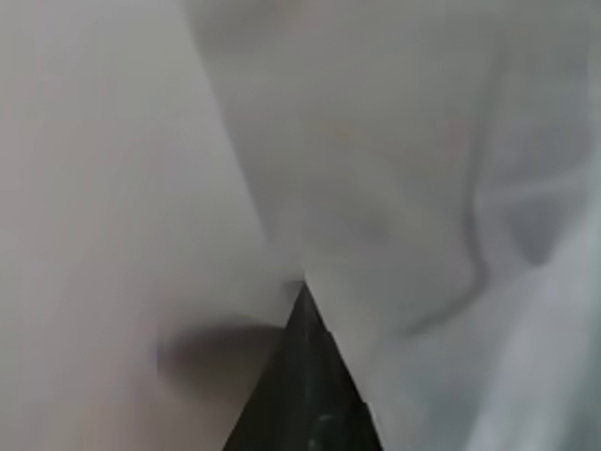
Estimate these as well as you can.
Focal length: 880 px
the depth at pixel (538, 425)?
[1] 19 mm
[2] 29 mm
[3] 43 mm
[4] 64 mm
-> 4
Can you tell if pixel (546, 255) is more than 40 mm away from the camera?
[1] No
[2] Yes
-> 2
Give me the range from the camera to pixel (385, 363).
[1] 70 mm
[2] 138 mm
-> 1
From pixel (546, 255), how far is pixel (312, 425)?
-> 24 mm.
